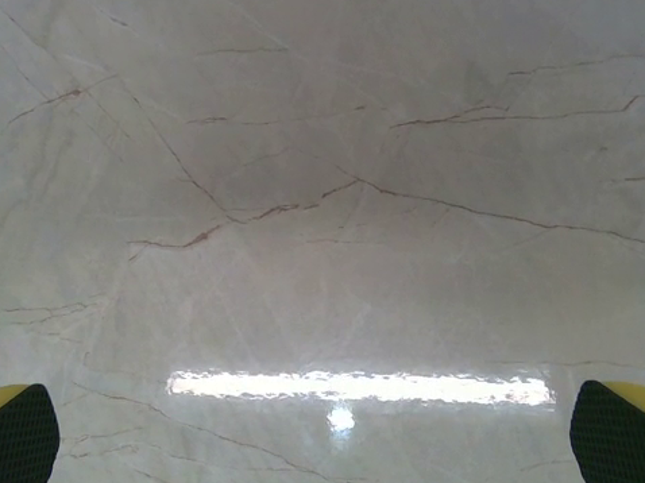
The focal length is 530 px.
(1) I need to know if the point at (x=587, y=316) is closer than 10 cm to the camera.
Solution: no
(2) I need to know if the point at (x=163, y=304) is closer than 20 cm to the camera.
Solution: yes
(3) I need to know if the point at (x=235, y=132) is closer than 7 cm to the camera.
Solution: no
(4) I need to know if the point at (x=203, y=323) is closer than 9 cm to the camera.
Solution: no
(5) I need to know if the point at (x=528, y=199) is closer than 6 cm to the camera.
Solution: no
